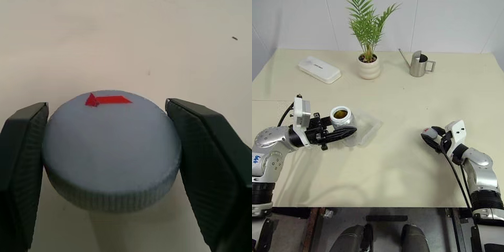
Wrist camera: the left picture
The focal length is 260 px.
How wide must the gripper open to fit around the round grey lid @ (111, 151) in cm? A rough figure will do. Answer in JSON.
Answer:
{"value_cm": 4}
What's the distance to the round grey lid @ (111, 151) from the camera position in cm? A rough figure will do. Answer in JSON.
Answer:
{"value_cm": 8}
